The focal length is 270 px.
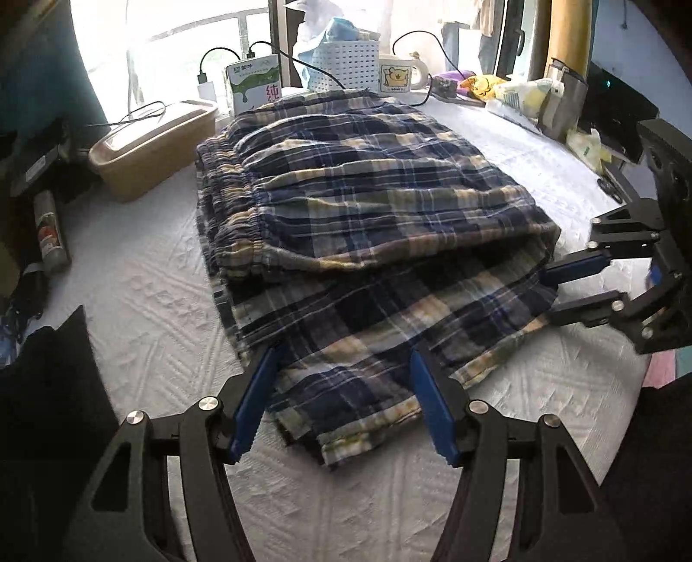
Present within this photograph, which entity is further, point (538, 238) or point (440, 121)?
point (440, 121)

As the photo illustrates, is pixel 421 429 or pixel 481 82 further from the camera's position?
pixel 481 82

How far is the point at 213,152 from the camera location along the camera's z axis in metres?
0.172

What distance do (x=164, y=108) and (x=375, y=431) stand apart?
0.421m

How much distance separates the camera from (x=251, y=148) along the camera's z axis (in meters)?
0.170

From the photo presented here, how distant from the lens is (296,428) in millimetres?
106

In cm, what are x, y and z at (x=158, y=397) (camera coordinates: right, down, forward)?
(-10.4, 6.3, 11.3)

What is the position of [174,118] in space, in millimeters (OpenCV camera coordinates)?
(-202, -202, 224)

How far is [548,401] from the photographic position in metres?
0.116

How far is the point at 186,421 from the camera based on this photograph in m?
0.062

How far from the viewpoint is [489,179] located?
0.578ft

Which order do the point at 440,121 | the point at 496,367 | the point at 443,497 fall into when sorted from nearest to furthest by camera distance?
the point at 443,497
the point at 496,367
the point at 440,121

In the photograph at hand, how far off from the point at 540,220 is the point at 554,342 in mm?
93

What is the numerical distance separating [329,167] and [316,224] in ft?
0.158

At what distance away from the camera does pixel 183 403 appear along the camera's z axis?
0.373 ft

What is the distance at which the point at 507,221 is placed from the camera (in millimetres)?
151

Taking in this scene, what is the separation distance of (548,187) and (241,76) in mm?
394

